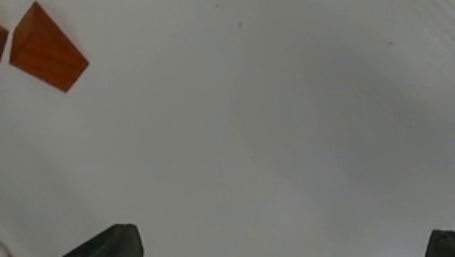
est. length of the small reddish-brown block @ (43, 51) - 53 mm
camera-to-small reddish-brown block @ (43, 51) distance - 395 mm
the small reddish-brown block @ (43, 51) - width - 34 mm
